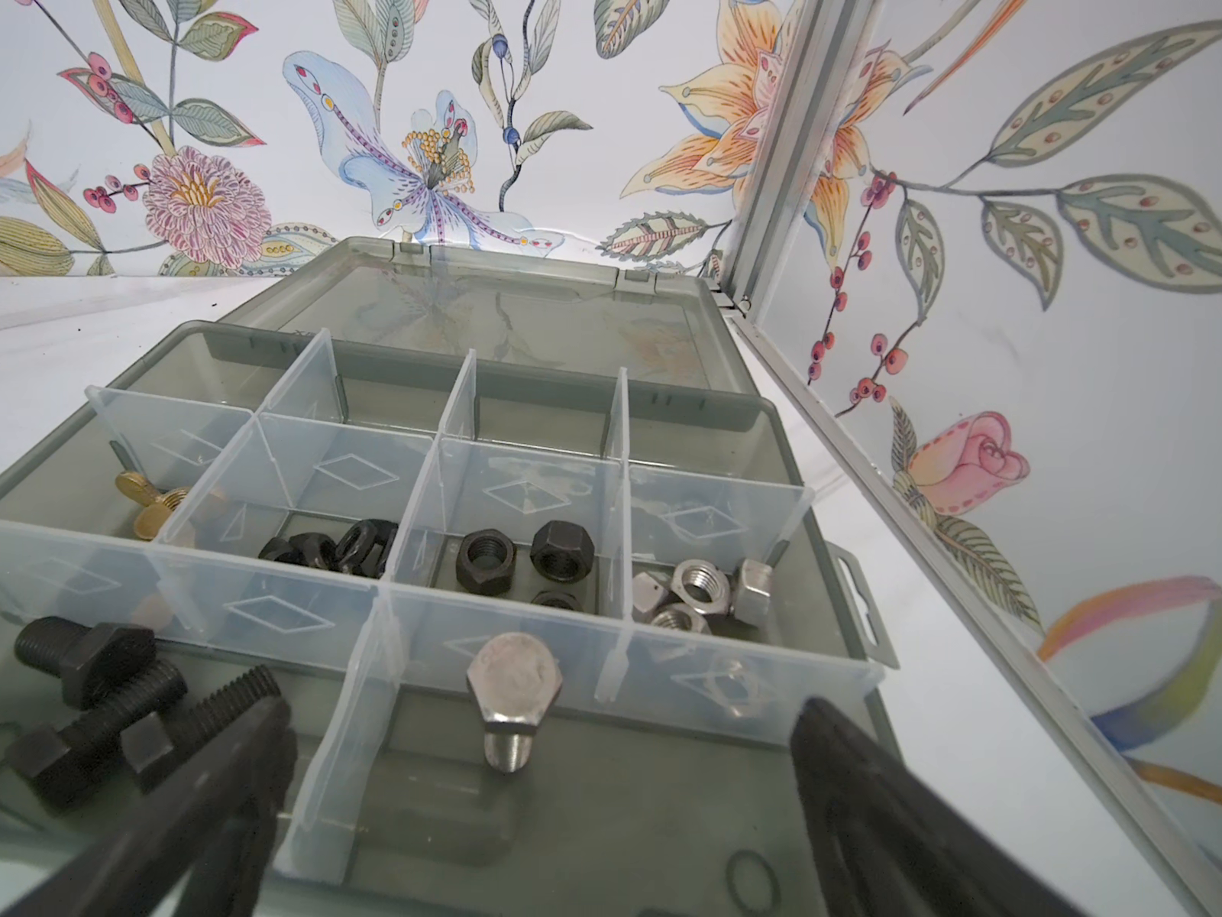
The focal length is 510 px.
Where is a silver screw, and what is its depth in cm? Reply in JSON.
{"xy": [513, 676], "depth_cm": 14.3}
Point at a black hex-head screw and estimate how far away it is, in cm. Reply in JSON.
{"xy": [95, 657], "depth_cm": 16.5}
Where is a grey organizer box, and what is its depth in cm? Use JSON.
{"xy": [309, 434], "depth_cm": 20.4}
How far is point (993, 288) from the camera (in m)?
0.304
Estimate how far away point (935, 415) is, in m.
0.343
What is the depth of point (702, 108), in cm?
41.0
